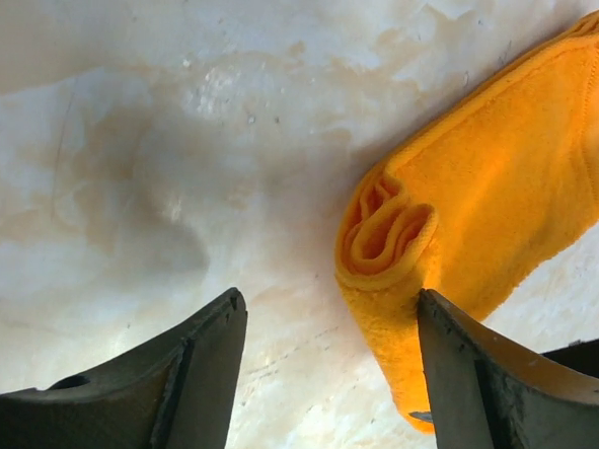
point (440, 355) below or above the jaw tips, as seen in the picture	below
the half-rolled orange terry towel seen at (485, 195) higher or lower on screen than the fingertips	higher
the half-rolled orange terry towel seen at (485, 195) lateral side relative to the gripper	right
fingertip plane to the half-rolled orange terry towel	7.7 cm
